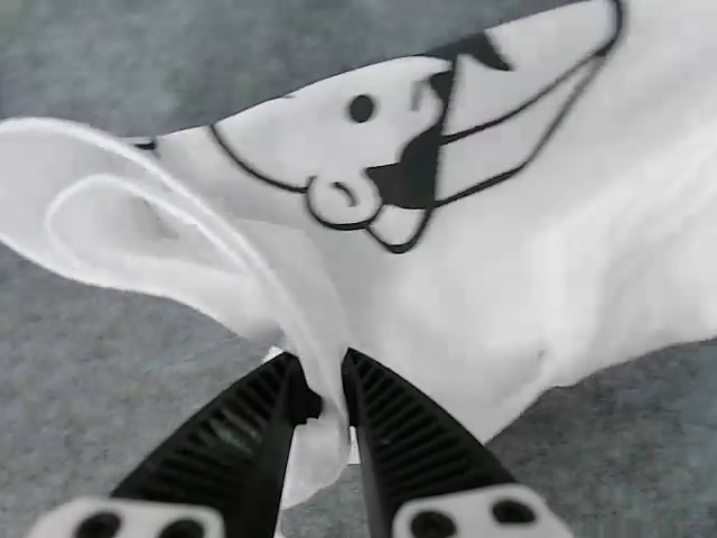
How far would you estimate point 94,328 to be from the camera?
7.67 inches

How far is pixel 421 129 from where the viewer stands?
174 mm

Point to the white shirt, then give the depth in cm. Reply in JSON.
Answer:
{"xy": [471, 270], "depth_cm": 18.2}

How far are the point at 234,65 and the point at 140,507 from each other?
0.469 ft

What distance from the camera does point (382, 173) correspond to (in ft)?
0.582

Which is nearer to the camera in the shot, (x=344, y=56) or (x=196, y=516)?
(x=196, y=516)

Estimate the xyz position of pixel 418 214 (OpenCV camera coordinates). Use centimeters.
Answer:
(2.6, -1.7, 18.0)

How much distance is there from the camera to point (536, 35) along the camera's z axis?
0.169 meters

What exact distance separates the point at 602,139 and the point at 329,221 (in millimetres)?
97

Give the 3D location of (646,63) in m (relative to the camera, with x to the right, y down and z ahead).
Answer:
(0.099, -0.066, 0.169)

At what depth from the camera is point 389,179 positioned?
0.178m

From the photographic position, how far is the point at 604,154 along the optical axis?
0.173 metres

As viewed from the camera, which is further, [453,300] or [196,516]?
[453,300]

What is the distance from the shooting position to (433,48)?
0.568ft

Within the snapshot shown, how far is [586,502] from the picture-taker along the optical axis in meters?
0.219

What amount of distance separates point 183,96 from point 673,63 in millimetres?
164

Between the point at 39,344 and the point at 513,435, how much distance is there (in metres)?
0.191
